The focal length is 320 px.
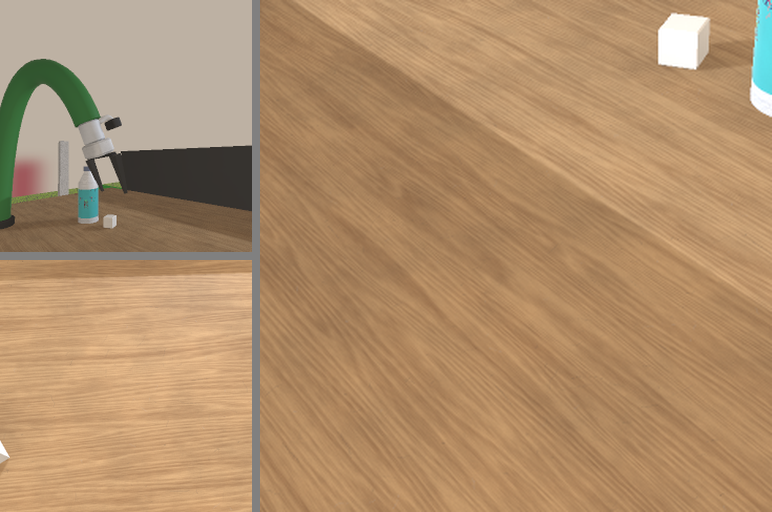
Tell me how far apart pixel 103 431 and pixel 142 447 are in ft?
0.113

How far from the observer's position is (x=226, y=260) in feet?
1.093

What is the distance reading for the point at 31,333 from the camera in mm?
293

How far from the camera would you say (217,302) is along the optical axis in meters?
0.315

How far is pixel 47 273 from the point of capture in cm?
31.6

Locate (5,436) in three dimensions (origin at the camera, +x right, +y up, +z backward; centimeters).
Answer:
(-9.5, -4.0, -26.2)

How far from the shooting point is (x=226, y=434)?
27.1 cm

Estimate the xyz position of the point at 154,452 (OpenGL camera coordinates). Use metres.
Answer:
(0.024, -0.055, -0.263)

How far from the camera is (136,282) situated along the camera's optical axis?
1.043 ft

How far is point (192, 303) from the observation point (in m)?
0.314

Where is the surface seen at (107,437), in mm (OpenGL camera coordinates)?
(-15, -42, -265)

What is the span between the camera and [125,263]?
1.066 feet

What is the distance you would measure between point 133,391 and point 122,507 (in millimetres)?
94

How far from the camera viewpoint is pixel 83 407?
0.273m
